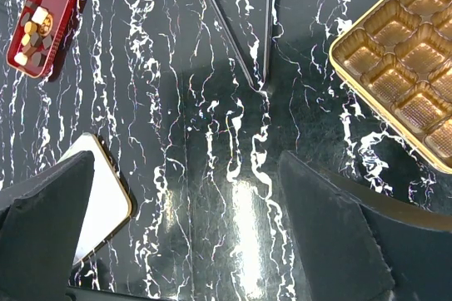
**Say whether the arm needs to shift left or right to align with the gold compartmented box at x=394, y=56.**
Right

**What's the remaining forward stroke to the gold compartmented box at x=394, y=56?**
0.192 metres

